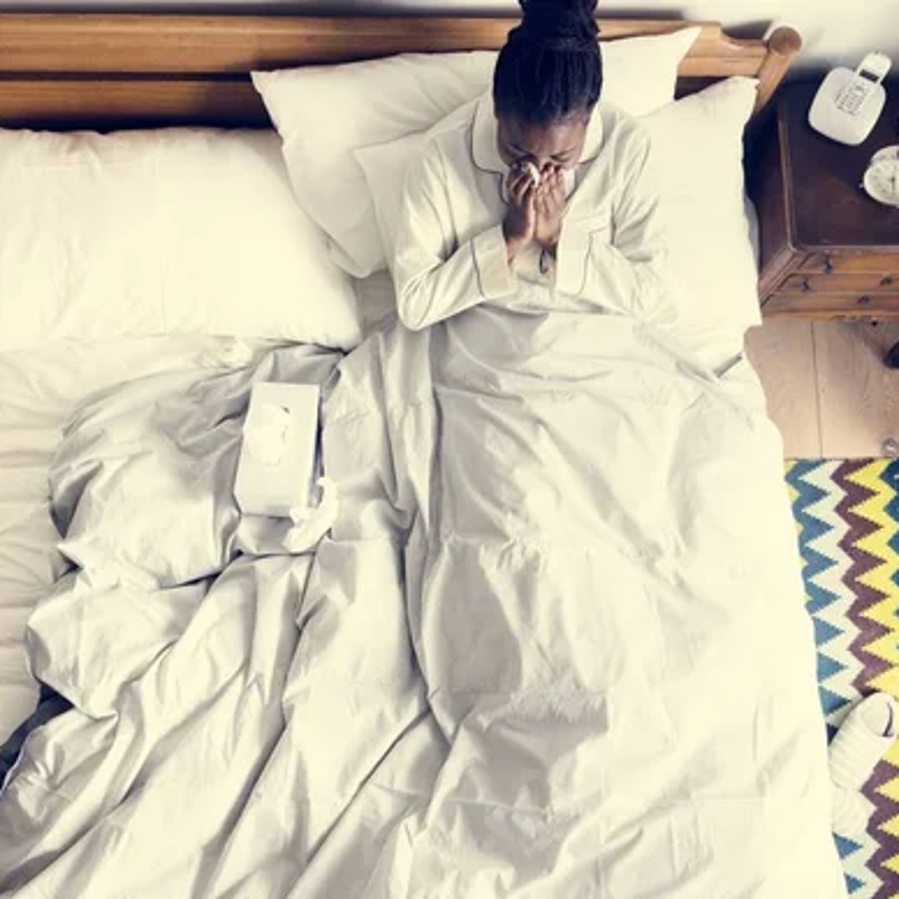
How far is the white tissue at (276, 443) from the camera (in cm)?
156.2
